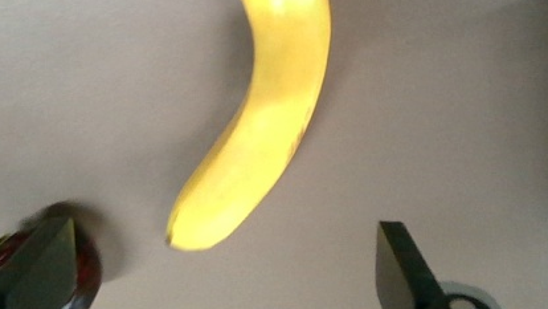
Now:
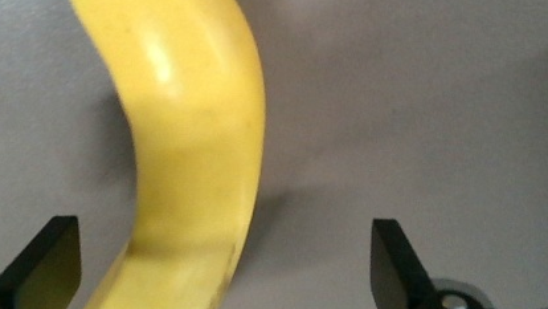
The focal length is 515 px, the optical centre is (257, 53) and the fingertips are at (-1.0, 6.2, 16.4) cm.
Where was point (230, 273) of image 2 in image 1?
[300, 137]
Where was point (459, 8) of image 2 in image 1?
out of view
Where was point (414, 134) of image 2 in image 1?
[418, 59]
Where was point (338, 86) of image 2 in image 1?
[372, 23]
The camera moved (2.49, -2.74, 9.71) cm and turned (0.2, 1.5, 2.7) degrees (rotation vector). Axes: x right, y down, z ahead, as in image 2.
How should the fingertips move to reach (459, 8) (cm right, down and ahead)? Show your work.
Same point in image 1: out of view, so can't triangulate
Depth by eye ≈ 15.6 cm
Right of the camera = (x - centre x) × depth / focal length = (459 - 257) × 15.6 / 515 = 6.1 cm
Down from the camera = (y - centre y) × depth / focal length = (8 - 53) × 15.6 / 515 = -1.4 cm
Offset = (right, down, depth) - fingertips = (6.1, -1.4, 15.6) - (-1.0, 6.2, 16.4) = (7.1, -7.6, -0.8) cm
Between the fingers? no
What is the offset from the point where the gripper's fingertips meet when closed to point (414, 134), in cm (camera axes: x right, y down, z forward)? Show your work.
Same point in image 1: (418, 59)
Lens distortion: small
Corrected for the turn = (418, 59) rotated by (-0.2, -1.5, -2.7) degrees = (403, 54)
Shift in y = 54 - 134 = -80 px
Pixels from centre = 54 - 53 = 1 px
Depth = (focal length × move down - pixels from centre × move ahead) / shift = (515 × (-2.74) - 1 × 9.71) / (-80) = (-1411.1 - 9.71) / (-80) = -1420.81 / (-80) = 17.8 cm
Right of the camera = (x - centre x) × depth / focal length = (414 - 257) × 17.8 / 515 = 5.4 cm
Down from the camera = (y - centre y) × depth / focal length = (134 - 53) × 17.8 / 515 = 2.8 cm
Offset = (right, down, depth) - fingertips = (5.4, 2.8, 17.8) - (-1.0, 6.2, 16.4) = (6.4, -3.4, 1.4) cm
Between the fingers? no
